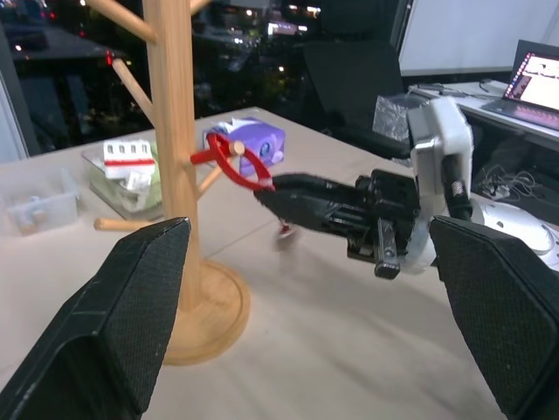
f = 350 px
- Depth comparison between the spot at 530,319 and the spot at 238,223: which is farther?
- The spot at 238,223
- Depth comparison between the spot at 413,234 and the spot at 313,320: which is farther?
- The spot at 313,320
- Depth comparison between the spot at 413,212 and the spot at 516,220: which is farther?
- The spot at 516,220
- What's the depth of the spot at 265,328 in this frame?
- 33.8 cm
